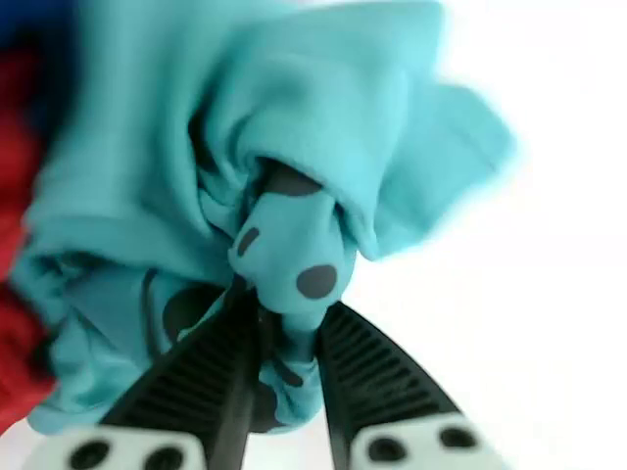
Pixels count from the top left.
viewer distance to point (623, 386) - 21 cm
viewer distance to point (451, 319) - 20 cm
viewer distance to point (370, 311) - 20 cm
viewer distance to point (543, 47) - 16 cm
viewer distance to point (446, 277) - 20 cm
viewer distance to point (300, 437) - 23 cm
